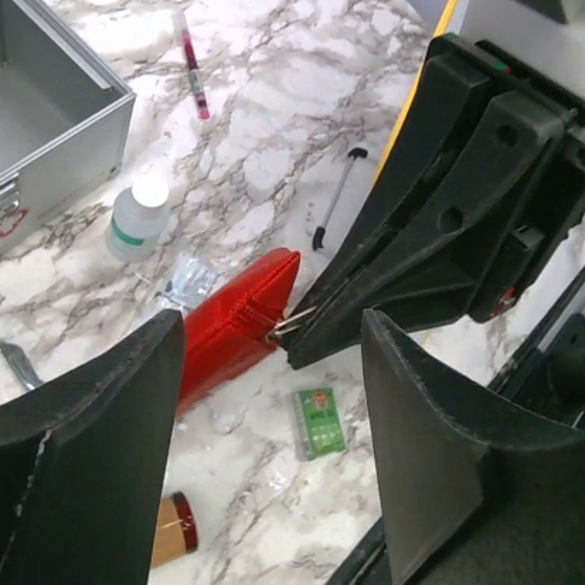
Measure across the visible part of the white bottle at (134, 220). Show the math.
True span: about 4.4 cm
Edges: (112, 215), (165, 228)
Span in the image = sqrt((165 - 112)^2 + (228 - 215)^2) = 55 px
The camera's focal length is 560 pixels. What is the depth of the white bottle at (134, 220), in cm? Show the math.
Distance = focal length * true span / span in the image = 560 * 4.4 / 55 = 44.8 cm
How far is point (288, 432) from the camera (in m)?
0.50
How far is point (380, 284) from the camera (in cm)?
20.1
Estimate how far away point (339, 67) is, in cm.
70.8
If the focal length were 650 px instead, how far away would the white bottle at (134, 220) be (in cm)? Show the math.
Distance = focal length * true span / span in the image = 650 * 4.4 / 55 = 52.0 cm
